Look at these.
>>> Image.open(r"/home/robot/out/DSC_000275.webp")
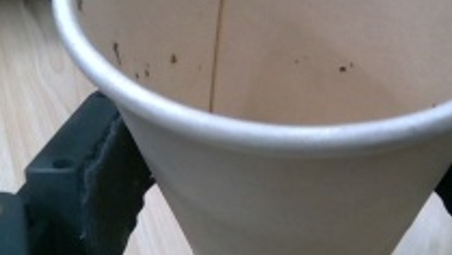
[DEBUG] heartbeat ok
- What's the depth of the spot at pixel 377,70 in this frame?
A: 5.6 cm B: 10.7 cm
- B
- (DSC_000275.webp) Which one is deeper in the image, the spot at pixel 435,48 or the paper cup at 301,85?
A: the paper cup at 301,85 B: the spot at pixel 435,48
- A
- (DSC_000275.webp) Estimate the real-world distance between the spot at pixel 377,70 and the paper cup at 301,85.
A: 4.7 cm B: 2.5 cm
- B
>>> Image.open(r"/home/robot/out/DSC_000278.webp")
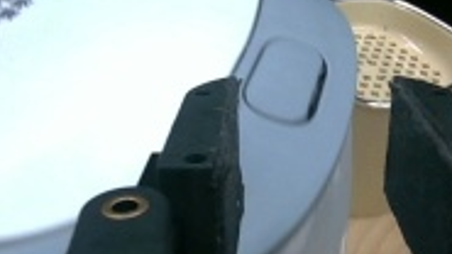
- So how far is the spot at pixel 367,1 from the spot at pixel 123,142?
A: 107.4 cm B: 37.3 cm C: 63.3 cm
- B
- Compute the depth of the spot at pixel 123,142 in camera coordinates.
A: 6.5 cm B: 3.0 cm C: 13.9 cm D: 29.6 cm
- C
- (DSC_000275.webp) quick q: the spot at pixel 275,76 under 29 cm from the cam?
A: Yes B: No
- A
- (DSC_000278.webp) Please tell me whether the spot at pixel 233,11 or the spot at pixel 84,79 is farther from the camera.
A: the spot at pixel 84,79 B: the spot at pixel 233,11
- B
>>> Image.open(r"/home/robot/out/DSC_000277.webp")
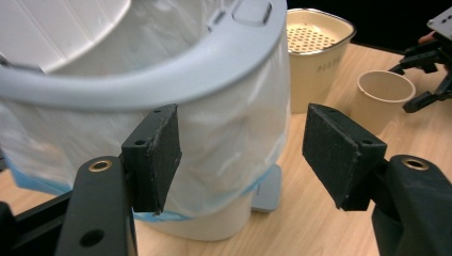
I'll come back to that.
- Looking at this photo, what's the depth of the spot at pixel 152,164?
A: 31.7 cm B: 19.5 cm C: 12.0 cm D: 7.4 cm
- D
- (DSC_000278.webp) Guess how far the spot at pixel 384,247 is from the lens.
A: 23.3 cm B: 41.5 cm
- B
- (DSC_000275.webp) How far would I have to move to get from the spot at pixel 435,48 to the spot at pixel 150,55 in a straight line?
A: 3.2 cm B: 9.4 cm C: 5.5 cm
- C
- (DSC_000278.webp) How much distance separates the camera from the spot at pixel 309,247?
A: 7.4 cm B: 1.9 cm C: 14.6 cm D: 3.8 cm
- C
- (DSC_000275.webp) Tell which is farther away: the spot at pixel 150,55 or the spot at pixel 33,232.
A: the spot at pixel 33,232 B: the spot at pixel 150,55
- B
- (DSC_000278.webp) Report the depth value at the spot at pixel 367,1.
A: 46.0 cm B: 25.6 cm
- A
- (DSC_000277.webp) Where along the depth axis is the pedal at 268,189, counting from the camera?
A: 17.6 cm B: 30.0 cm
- B
